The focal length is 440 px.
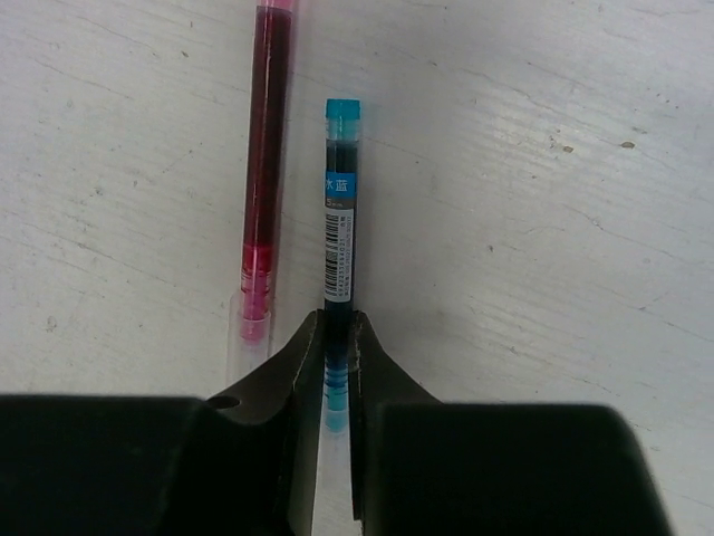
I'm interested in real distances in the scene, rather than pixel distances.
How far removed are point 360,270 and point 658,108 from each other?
93 mm

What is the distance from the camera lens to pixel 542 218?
0.418ft

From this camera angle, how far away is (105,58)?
0.129m

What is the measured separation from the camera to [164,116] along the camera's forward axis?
0.133m

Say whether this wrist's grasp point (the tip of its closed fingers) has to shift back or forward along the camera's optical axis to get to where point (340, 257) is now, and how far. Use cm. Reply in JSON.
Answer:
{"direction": "back", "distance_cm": 1.8}

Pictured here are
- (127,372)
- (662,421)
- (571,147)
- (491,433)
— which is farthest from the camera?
(127,372)

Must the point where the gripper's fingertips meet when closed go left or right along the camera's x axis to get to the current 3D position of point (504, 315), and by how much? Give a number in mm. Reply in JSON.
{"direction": "right", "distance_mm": 54}

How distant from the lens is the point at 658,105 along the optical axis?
11.2 cm

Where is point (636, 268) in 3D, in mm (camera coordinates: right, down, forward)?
(83, -2, 129)

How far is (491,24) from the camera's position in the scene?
11.1 centimetres

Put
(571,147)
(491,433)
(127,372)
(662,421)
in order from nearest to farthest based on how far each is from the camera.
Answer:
(491,433) < (571,147) < (662,421) < (127,372)

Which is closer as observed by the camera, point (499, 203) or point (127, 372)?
point (499, 203)

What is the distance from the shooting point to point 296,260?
0.144 m

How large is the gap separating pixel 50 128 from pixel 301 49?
0.088 metres

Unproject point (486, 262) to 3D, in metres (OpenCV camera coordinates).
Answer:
(0.040, -0.004, 0.135)

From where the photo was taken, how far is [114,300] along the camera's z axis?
0.533 feet

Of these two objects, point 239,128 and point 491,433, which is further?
point 239,128

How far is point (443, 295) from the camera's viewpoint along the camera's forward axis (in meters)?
0.141

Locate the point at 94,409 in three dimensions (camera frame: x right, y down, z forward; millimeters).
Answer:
(-21, 11, 35)

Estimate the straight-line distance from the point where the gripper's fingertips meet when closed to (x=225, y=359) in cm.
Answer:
4.8

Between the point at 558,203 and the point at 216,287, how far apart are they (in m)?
0.113

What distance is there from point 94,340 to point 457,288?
0.141m

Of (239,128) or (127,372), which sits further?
(127,372)

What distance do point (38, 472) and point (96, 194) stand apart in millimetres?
139

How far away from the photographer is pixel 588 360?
142 millimetres

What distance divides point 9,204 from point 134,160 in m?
0.055

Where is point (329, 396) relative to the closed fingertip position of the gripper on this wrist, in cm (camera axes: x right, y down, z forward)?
(-0.3, 2.6, 0.4)
